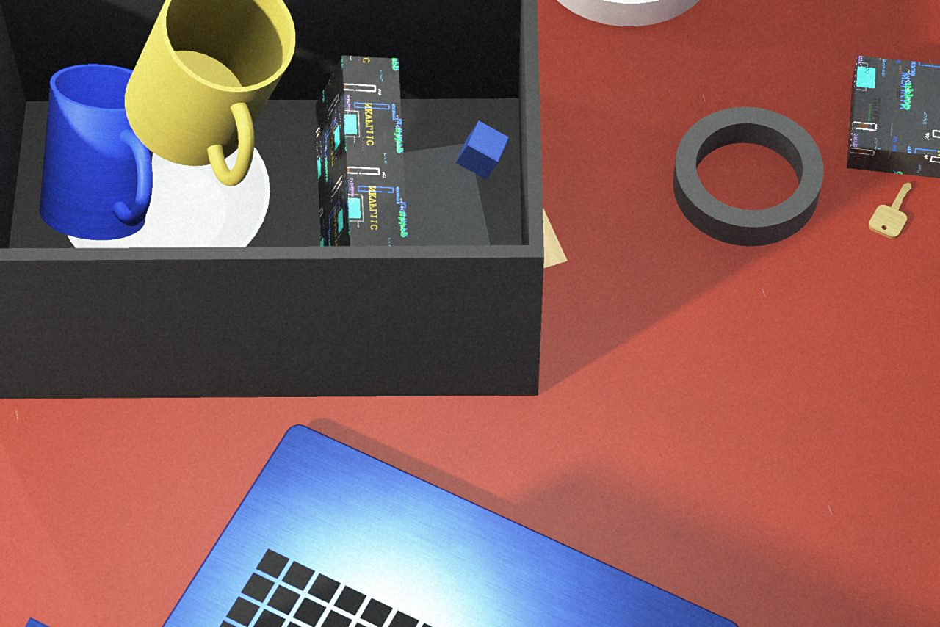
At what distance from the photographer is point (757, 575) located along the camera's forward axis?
1.520 metres

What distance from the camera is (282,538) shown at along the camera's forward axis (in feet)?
4.991

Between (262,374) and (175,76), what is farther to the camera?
(262,374)

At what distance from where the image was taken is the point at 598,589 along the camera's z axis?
150.1 cm

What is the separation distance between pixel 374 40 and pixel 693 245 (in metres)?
0.269

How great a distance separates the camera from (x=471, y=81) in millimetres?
1705

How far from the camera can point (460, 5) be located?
64.27 inches

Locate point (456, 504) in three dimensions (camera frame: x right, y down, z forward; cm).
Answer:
(-0.9, 12.5, 153.4)

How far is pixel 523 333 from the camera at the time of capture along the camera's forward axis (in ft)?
4.999

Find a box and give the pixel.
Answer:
[361, 155]

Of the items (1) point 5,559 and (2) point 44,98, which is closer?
(1) point 5,559

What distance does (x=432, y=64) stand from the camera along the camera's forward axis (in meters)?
1.688

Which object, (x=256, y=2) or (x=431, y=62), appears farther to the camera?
(x=431, y=62)

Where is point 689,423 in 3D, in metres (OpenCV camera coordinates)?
(0.148, 0.074, 1.580)

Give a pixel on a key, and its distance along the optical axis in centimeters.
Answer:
[890,216], 166.5 centimeters

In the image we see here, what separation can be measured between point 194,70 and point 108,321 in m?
0.188

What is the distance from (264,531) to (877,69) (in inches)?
22.27

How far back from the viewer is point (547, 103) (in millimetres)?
1724

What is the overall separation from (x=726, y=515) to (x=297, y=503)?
0.282m
